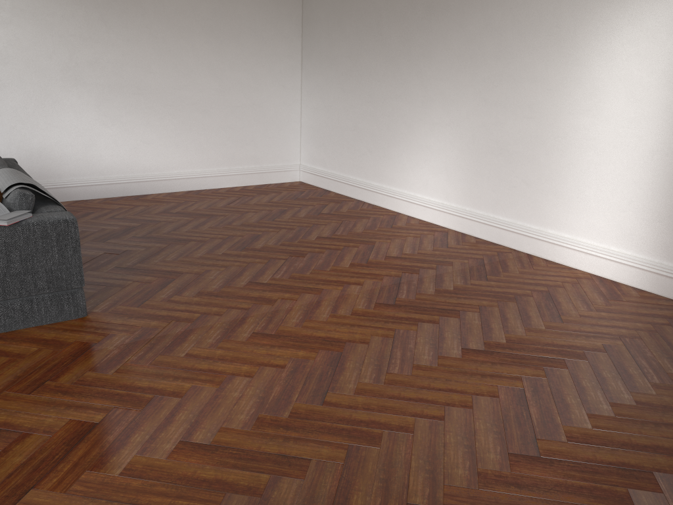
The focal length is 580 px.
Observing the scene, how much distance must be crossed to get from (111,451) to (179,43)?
5.77 m

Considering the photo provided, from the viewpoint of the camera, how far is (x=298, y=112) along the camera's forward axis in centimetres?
812

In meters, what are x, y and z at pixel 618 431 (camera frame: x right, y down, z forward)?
(1.29, 0.76, 2.66)

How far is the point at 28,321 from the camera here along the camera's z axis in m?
3.48

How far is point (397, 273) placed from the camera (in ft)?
15.3

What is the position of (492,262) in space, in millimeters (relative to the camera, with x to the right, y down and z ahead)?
(1344, -22, 5018)

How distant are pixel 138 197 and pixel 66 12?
6.88 feet

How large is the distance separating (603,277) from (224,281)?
3.03 meters

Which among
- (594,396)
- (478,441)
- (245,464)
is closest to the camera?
(245,464)

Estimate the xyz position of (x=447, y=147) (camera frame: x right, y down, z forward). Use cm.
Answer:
(114, -120, 596)

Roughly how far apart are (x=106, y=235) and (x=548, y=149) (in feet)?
13.2

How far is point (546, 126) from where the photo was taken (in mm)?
4989

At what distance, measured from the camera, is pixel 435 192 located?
20.4 feet

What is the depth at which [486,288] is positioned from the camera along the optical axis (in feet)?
14.4

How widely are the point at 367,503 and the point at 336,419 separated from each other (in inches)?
21.8

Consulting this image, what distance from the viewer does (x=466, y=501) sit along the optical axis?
2189mm

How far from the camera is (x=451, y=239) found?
569cm

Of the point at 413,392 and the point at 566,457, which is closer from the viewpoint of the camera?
the point at 566,457

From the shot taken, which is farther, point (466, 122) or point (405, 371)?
point (466, 122)

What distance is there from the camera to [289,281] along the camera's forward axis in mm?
4398

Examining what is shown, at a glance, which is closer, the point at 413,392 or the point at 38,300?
the point at 413,392

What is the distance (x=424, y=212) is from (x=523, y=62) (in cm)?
188

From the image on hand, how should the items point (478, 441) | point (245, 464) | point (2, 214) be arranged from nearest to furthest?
point (245, 464)
point (478, 441)
point (2, 214)
